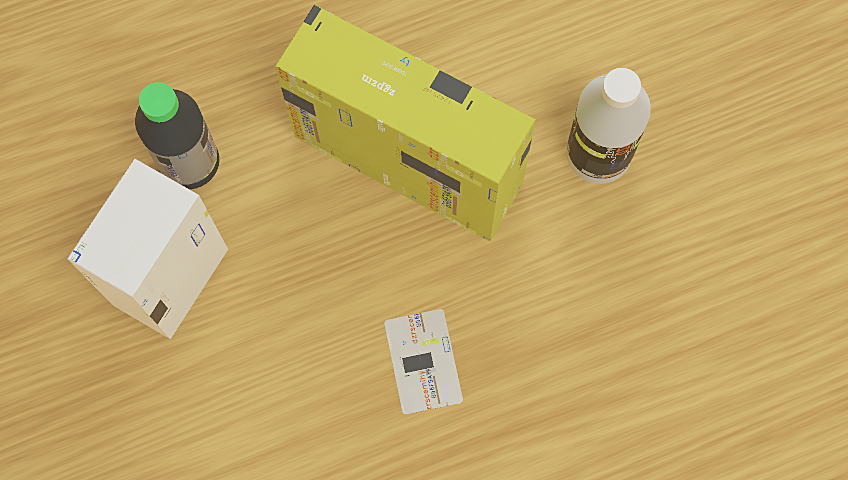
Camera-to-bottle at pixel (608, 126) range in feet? 3.8 feet.
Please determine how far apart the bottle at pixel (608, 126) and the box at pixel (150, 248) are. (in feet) 1.3 feet.
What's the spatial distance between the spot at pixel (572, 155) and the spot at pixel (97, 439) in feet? 1.6 feet.
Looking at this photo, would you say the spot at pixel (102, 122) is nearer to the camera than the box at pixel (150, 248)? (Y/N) N.
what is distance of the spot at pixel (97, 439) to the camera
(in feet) 4.0 feet.
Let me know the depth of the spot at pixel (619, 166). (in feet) 4.0 feet.
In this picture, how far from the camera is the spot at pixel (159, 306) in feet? 3.8 feet.
